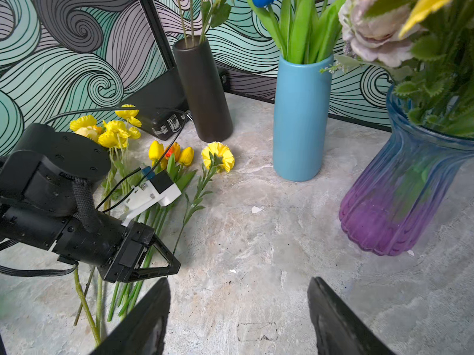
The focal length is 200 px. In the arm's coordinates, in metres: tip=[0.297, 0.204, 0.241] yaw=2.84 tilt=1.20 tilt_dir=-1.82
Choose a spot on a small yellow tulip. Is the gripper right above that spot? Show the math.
Small yellow tulip: pixel (186, 157)
Where the gripper would land: (261, 340)
Offset right in the image ≈ -0.150 m
Offset up in the image ≈ 0.322 m
Image right, in the arm's axes = (cos(yaw), sin(yaw)) = (cos(2.84), sin(2.84)) = (-0.955, 0.297)
Image up, in the arm's axes = (-sin(yaw), cos(yaw)) = (-0.297, -0.955)
Move = offset right × image right + offset up × image up = -0.150 × (-0.955, 0.297) + 0.322 × (-0.297, -0.955) = (0.048, -0.352) m
Target = tip + move = (0.297, 0.204) + (0.048, -0.352) = (0.345, -0.148) m
Distance to move = √(0.048² + (-0.352)²) = 0.355 m
Lined up (within 0.02 m)? 0.355 ≥ 0.02, so no
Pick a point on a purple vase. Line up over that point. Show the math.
Purple vase: pixel (394, 197)
Where the gripper would land: (261, 340)
Offset right in the image ≈ 0.170 m
Offset up in the image ≈ 0.114 m
Image right, in the arm's axes = (cos(yaw), sin(yaw)) = (cos(2.84), sin(2.84)) = (-0.955, 0.297)
Image up, in the arm's axes = (-sin(yaw), cos(yaw)) = (-0.297, -0.955)
Move = offset right × image right + offset up × image up = 0.170 × (-0.955, 0.297) + 0.114 × (-0.297, -0.955) = (-0.196, -0.058) m
Target = tip + move = (0.297, 0.204) + (-0.196, -0.058) = (0.101, 0.146) m
Distance to move = √((-0.196)² + (-0.058)²) = 0.204 m
Lined up already (within 0.02 m)? 0.204 ≥ 0.02, so no
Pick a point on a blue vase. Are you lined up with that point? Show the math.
Blue vase: pixel (303, 85)
Where the gripper would land: (261, 340)
Offset right in the image ≈ 0.085 m
Offset up in the image ≈ 0.244 m
Image right, in the arm's axes = (cos(yaw), sin(yaw)) = (cos(2.84), sin(2.84)) = (-0.955, 0.297)
Image up, in the arm's axes = (-sin(yaw), cos(yaw)) = (-0.297, -0.955)
Move = offset right × image right + offset up × image up = 0.085 × (-0.955, 0.297) + 0.244 × (-0.297, -0.955) = (-0.154, -0.208) m
Target = tip + move = (0.297, 0.204) + (-0.154, -0.208) = (0.143, -0.004) m
Distance to move = √((-0.154)² + (-0.208)²) = 0.259 m
Lined up (within 0.02 m)? 0.259 ≥ 0.02, so no
